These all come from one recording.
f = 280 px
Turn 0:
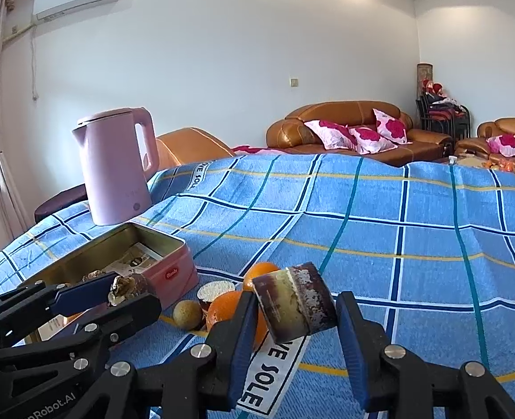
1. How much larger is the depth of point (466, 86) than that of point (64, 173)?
0.9 m
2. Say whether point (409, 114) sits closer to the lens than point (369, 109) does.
no
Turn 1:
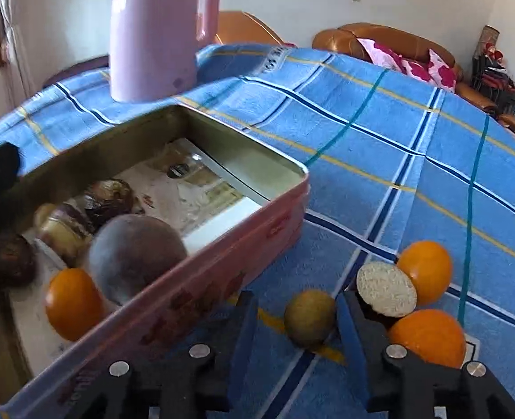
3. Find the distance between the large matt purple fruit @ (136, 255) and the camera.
0.1 m
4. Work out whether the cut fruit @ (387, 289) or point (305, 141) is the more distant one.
point (305, 141)
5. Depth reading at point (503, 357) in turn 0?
0.1 m
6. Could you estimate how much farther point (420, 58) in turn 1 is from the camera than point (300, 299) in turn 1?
2.0 m
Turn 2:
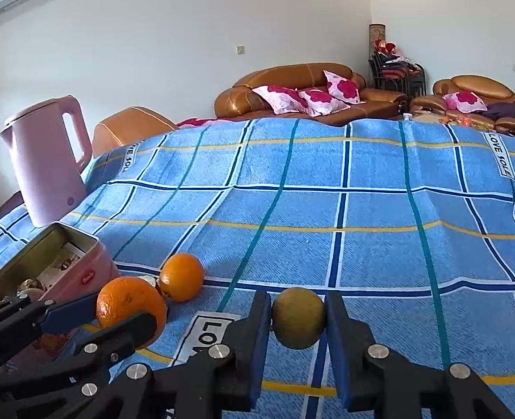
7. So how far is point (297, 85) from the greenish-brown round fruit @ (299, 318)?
2.9 m
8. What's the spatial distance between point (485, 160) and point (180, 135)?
0.5 m
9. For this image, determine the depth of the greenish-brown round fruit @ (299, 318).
0.1 m
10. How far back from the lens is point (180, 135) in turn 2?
0.5 m
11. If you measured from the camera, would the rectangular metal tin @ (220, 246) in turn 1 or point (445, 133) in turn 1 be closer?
the rectangular metal tin @ (220, 246) in turn 1
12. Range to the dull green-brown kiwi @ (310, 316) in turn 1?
0.1 m
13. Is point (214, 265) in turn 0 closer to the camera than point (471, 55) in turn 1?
yes
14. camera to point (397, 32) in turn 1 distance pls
2.0 m
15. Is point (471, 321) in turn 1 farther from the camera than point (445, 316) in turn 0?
no
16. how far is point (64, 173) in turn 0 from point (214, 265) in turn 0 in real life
2.3 m
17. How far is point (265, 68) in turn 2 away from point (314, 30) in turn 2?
1.0 m
